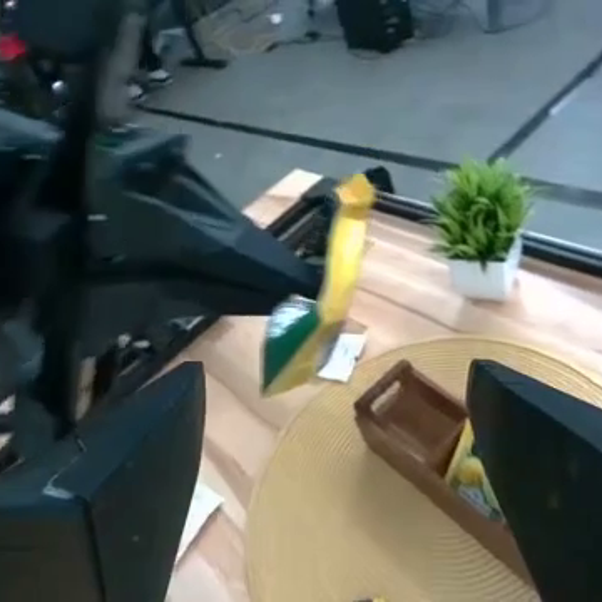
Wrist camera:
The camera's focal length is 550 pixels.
The span of the plant from edge to edge is 8.4 cm.
